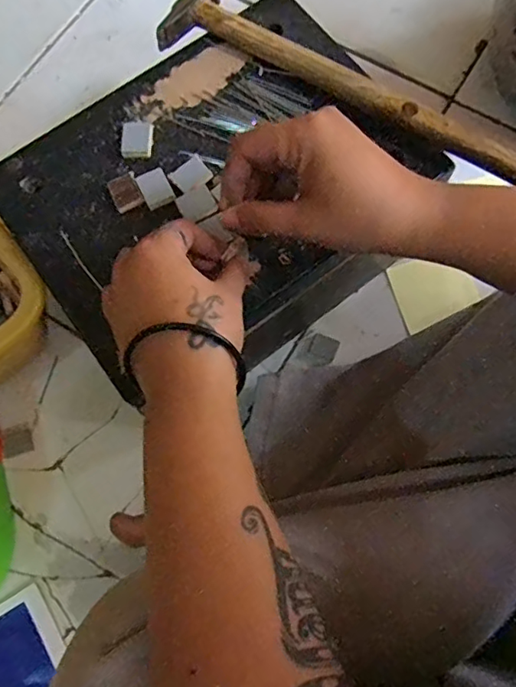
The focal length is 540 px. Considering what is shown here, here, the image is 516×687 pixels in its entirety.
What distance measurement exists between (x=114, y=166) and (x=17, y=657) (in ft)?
1.275

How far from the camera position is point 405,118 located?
0.363 metres

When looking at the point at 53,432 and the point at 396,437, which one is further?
the point at 53,432

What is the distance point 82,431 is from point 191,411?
25.9cm

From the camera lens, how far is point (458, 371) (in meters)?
0.360

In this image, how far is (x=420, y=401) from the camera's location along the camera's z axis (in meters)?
0.370

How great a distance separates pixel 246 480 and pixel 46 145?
292 millimetres

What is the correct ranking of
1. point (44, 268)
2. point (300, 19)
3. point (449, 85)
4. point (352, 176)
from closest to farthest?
1. point (352, 176)
2. point (44, 268)
3. point (300, 19)
4. point (449, 85)

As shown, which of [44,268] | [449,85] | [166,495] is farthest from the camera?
[449,85]

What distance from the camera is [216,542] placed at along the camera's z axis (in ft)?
0.759

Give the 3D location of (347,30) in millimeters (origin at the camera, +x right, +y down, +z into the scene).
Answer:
(96, -333, 571)

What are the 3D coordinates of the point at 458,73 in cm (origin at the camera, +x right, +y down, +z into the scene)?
(20.6, -27.7, 55.0)

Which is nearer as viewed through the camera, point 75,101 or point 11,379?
point 11,379

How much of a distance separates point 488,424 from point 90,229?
0.298 metres

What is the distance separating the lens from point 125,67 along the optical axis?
561 millimetres

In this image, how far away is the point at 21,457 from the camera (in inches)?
18.43

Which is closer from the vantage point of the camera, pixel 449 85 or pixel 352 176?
pixel 352 176

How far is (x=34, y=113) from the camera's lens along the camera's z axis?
0.552 meters

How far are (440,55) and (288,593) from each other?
21.62 inches

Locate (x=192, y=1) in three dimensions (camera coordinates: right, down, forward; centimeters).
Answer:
(-4.9, -25.8, 40.4)

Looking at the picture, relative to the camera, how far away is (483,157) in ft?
1.161

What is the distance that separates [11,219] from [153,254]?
0.528 feet

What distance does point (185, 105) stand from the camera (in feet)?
1.296
